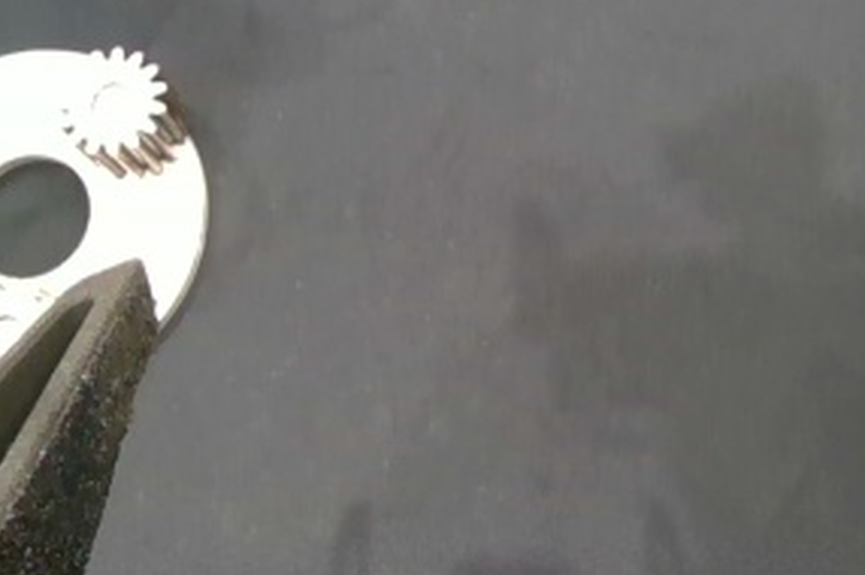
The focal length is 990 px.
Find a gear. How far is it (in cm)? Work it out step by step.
Pixel: (122, 125)
Edge pixels: (99, 161), (155, 68)
Size in pixels = √((155 - 99)² + (161 - 68)²) = 109 px
Physical size ≈ 4.3 cm
Distance = focal length × physical size / size in pixels = 990 × 4.3 / 109 = 39.1 cm
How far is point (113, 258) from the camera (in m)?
0.374
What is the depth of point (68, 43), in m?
0.401
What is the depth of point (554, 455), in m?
0.355
